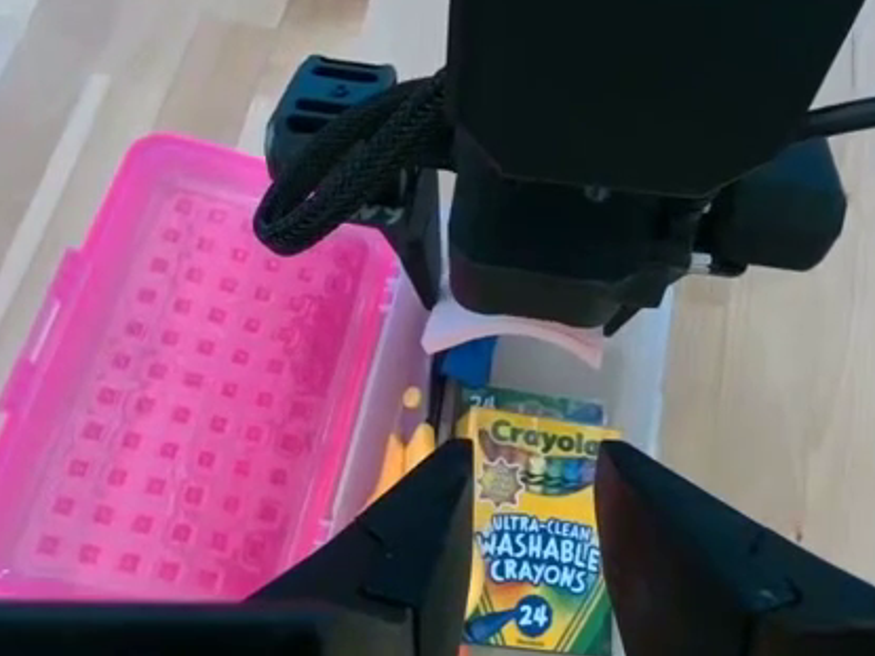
Question: In the direction the gripper is pointing, how far off is the crayon box at (536, 541)? Use m. Format: JSON
Answer: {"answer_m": 0.144}

